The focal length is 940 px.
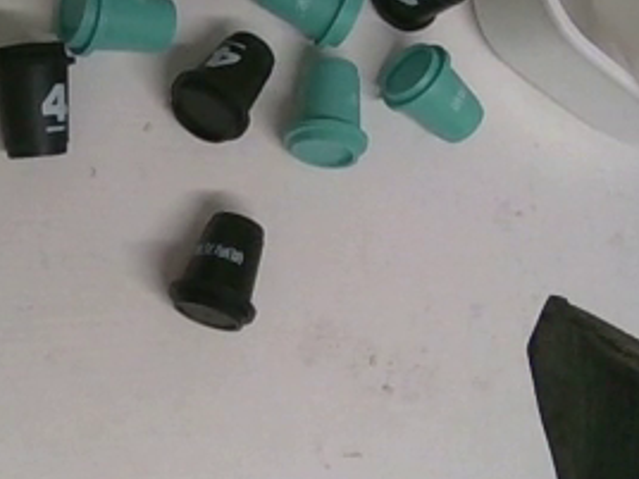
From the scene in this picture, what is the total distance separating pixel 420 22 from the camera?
452 mm

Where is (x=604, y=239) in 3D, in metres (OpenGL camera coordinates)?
(0.147, 0.001, -0.513)

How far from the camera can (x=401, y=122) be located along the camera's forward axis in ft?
1.503

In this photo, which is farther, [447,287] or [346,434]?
[447,287]

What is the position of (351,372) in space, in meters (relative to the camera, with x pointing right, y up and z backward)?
(0.013, -0.060, -0.435)

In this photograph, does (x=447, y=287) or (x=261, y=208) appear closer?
(x=261, y=208)

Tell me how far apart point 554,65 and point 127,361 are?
244 millimetres

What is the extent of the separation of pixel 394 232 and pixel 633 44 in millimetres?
137

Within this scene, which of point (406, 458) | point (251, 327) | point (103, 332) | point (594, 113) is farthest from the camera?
point (594, 113)

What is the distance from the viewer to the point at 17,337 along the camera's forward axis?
365mm

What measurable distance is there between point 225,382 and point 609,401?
296 millimetres

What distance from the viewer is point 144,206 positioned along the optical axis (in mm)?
393

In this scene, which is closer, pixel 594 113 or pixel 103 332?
pixel 103 332

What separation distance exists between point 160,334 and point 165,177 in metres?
0.067

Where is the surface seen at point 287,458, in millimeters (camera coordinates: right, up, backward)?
(-15, -96, -417)

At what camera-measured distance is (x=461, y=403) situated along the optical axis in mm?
462

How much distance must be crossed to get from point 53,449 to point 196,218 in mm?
113

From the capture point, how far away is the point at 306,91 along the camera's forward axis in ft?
1.372

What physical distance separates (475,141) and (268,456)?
186 millimetres

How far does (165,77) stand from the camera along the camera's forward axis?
0.401m

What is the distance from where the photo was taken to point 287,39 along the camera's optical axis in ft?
1.413

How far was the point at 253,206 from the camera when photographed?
41.8 cm

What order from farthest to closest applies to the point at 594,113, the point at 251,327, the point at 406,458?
the point at 594,113
the point at 406,458
the point at 251,327
